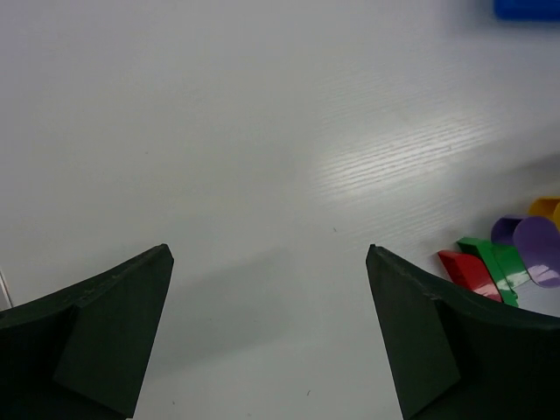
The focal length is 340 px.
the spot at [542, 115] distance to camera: 0.311 metres
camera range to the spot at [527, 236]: 0.281 metres
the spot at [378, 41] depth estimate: 0.309 metres
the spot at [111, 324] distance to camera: 0.099 metres
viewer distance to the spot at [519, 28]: 0.310 metres
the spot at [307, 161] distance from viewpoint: 0.309 metres
